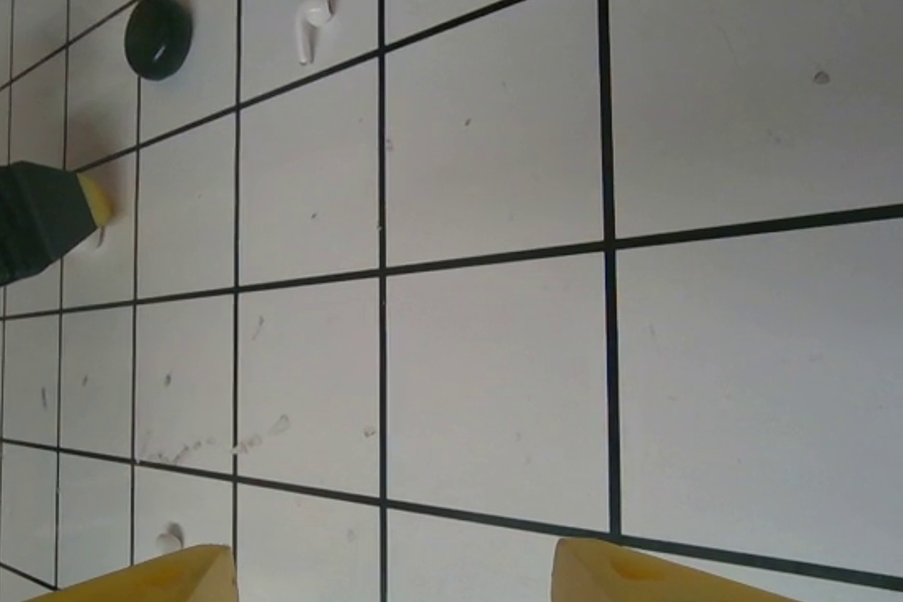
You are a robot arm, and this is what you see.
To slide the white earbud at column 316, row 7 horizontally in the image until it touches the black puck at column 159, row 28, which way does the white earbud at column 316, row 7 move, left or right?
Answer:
Left.
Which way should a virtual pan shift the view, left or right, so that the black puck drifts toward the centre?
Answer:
Left.
